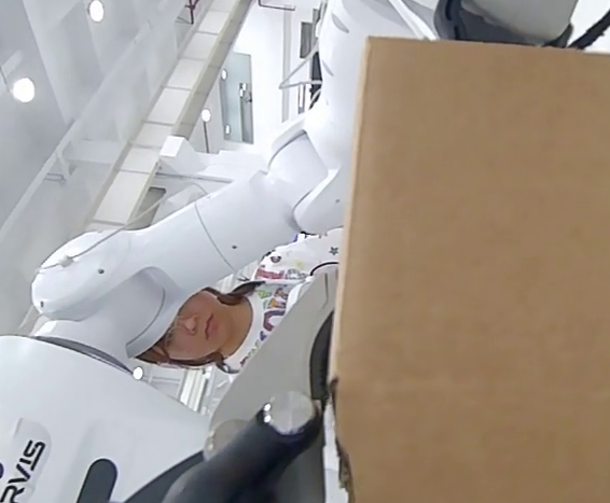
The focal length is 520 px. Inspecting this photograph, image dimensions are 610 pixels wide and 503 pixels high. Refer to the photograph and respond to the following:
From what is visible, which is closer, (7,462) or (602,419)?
(602,419)

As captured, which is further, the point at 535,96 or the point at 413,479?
the point at 535,96

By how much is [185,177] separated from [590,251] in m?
6.673

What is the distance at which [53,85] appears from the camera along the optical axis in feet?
17.553

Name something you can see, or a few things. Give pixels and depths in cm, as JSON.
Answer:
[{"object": "carton", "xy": [608, 422], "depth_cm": 6.1}]

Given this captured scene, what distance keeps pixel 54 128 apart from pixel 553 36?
20.317ft

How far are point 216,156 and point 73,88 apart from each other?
1721 mm

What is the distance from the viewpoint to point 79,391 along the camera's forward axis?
1.440 feet

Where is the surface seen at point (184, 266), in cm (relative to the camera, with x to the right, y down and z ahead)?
(-12.9, 1.2, 57.5)

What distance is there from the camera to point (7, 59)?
512.4cm

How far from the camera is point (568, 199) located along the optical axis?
0.264 ft

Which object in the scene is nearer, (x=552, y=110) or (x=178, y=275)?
(x=552, y=110)

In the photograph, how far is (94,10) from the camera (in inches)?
228.39

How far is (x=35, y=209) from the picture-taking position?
17.307ft

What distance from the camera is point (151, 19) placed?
6.680m

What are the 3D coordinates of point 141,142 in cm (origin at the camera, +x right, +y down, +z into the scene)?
(-193.8, -133.8, 642.1)

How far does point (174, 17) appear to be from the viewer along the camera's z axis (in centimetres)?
684.8

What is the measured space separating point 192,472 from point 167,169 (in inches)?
259.98
